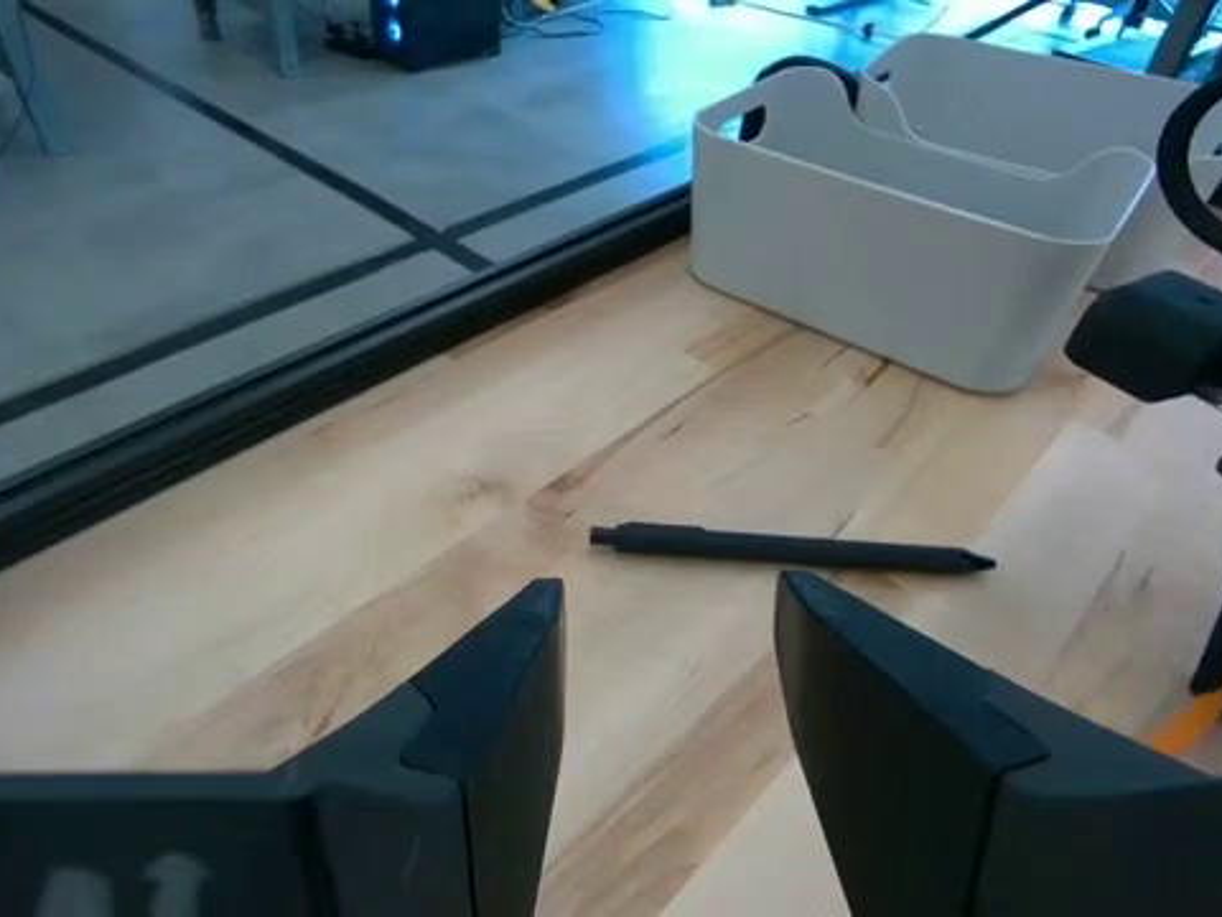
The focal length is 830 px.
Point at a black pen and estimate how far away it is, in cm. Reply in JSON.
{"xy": [637, 536], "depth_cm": 29.2}
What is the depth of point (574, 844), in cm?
21.6
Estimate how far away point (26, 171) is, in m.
2.301
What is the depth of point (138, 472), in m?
0.298
